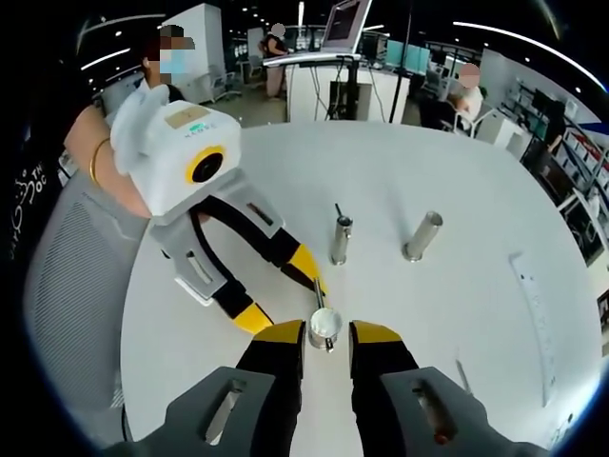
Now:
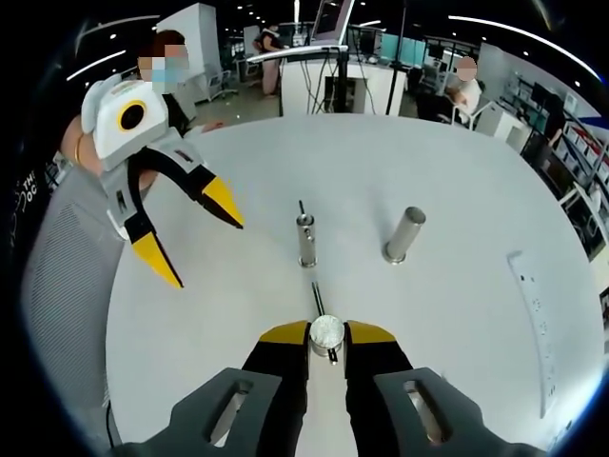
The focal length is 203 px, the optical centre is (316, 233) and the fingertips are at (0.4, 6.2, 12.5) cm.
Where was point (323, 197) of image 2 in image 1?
[340, 197]
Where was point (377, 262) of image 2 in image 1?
[397, 260]
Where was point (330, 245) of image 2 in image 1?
[356, 244]
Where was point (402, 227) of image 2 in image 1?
[422, 229]
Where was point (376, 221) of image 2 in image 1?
[394, 222]
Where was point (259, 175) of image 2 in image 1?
[280, 178]
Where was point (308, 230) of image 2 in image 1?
[348, 230]
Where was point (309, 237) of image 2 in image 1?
[348, 236]
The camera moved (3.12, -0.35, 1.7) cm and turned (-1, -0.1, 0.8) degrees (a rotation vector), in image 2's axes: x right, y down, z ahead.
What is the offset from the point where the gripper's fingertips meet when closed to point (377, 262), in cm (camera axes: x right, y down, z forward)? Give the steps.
Match in image 1: (397, 260)
Lens distortion: too large to triangulate
Estimated depth ≈ 19.8 cm
Right of the camera ≈ 6.2 cm
Down from the camera ≈ 3.0 cm
From the fingertips = (right, down, depth) - fingertips = (6.2, 3.0, 19.8) - (0.4, 6.2, 12.5) = (5.8, -3.2, 7.3) cm
If I closed now, would that point be between the fingertips? no
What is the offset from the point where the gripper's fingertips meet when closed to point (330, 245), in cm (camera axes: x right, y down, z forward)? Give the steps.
Match in image 1: (356, 244)
Lens distortion: small
Corrected for the turn = (356, 244) rotated by (1, 0.1, -0.8) degrees = (356, 240)
Shift in x = 356 - 330 = 26 px
Pixels from centre = 356 - 316 = 40 px
Depth = (focal length * move right - pixels from centre * move ahead) / shift = (203 * 3.12 - 40 * 1.7) / 26 = (633.36 - 68) / 26 = 565.36 / 26 = 21.7 cm
Right of the camera = (x - centre x) * depth / focal length = (330 - 316) * 21.7 / 203 = 1.5 cm
Down from the camera = (y - centre y) * depth / focal length = (245 - 233) * 21.7 / 203 = 1.3 cm
From the fingertips = (right, down, depth) - fingertips = (1.5, 1.3, 21.7) - (0.4, 6.2, 12.5) = (1.1, -4.9, 9.2) cm
If I closed now, would that point be between the fingertips? no
